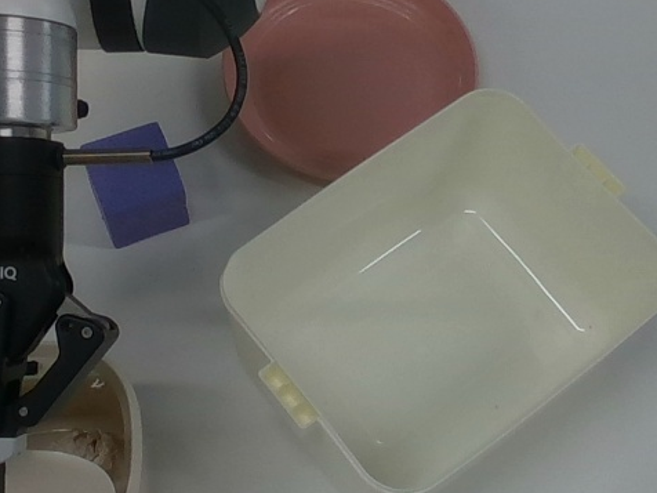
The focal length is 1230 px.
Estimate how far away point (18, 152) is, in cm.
55.4
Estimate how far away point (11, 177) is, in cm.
55.2
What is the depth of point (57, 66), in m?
0.563
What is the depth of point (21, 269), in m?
0.568
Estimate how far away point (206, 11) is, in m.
0.634
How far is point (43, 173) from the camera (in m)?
0.564
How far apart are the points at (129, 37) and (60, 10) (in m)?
0.093
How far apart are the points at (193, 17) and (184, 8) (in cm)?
0.8
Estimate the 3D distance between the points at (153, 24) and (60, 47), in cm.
8.8
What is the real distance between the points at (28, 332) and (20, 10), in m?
0.147
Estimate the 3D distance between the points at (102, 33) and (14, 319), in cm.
17.1
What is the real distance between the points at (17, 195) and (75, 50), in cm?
7.8
